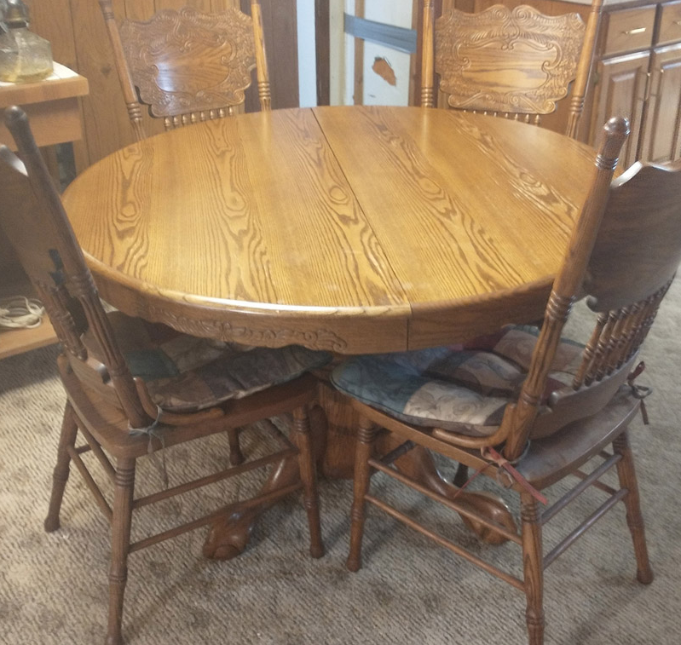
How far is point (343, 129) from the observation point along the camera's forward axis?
79.4 inches

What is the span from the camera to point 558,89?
2.17 meters

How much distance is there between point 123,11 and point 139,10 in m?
0.06

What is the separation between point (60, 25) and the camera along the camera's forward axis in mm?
2561

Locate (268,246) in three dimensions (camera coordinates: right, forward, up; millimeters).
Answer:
(-125, 1397, 132)

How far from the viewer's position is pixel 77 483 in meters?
1.97

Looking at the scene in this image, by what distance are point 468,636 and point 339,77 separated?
3.05 meters

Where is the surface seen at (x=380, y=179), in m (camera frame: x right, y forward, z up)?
(0.08, 1.69, 0.30)

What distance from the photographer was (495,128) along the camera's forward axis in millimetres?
2004

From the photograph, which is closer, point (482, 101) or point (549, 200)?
point (549, 200)

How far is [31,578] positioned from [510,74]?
1.76 meters

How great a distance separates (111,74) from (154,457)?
4.55ft

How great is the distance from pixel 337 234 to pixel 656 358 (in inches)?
56.5

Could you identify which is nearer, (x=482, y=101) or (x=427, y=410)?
(x=427, y=410)

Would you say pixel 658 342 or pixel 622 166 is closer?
pixel 658 342

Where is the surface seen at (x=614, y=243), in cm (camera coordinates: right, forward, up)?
(37, 109, 11)

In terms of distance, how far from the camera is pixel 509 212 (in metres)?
1.52

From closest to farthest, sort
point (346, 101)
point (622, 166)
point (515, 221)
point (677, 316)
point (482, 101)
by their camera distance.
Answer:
point (515, 221)
point (482, 101)
point (677, 316)
point (622, 166)
point (346, 101)

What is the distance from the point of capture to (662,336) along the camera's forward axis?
2571 mm

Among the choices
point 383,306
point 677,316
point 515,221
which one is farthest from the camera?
point 677,316

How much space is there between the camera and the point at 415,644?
1.54m

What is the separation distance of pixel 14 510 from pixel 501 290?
1.30 meters

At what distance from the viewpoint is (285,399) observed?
5.01ft
